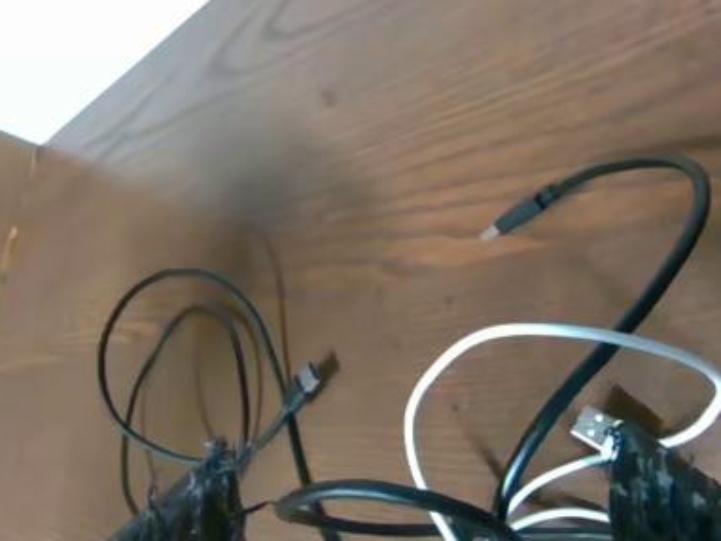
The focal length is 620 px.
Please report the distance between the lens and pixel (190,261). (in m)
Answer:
Roughly 0.503 meters.
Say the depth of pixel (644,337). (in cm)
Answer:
Close to 22.2 centimeters.
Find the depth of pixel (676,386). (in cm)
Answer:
Approximately 20.9 centimeters.
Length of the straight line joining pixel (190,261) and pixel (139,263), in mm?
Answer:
That's roughly 99 millimeters.
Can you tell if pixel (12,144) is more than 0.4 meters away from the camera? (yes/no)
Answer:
yes
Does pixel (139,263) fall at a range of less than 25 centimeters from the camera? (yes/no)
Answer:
no
